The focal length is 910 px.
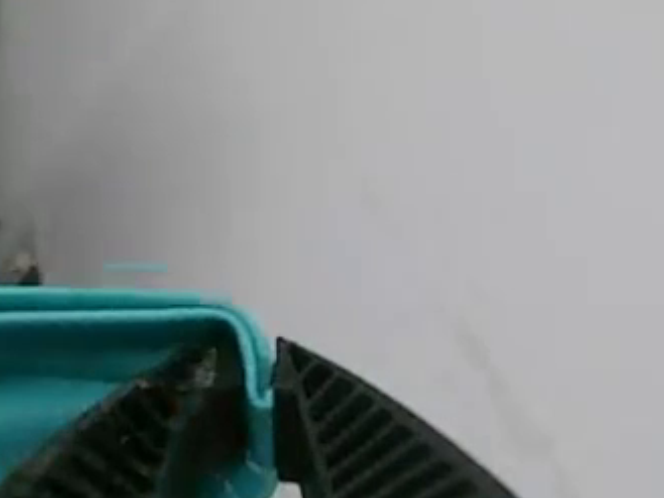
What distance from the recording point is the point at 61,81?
1.311 metres

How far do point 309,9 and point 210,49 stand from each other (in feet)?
0.560

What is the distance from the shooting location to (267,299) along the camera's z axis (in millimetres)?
910

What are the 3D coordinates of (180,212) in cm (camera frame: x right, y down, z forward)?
(-17.6, -4.2, 105.8)

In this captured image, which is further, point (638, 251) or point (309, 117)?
point (309, 117)

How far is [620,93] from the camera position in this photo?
0.660 meters

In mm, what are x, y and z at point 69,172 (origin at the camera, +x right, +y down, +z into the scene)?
(-364, -106, 1262)

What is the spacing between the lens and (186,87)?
3.602ft

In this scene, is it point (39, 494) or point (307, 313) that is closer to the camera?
point (39, 494)

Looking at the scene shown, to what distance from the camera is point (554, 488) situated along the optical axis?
0.629 metres

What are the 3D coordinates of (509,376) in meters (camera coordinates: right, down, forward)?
(0.129, 0.092, 0.677)

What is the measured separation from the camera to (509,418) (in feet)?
2.193

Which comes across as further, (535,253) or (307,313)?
(307,313)

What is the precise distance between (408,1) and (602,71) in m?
0.238

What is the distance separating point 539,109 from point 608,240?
0.128 meters

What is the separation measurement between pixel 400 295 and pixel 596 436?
0.218m

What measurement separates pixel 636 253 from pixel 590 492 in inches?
6.31

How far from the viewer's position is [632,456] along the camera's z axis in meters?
0.593

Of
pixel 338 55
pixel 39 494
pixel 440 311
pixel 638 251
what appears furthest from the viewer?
pixel 338 55

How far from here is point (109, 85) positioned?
4.025 ft

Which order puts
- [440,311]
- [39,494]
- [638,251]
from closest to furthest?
[39,494] < [638,251] < [440,311]

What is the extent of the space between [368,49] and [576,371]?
38.9 cm

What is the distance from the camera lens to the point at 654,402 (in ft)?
1.938
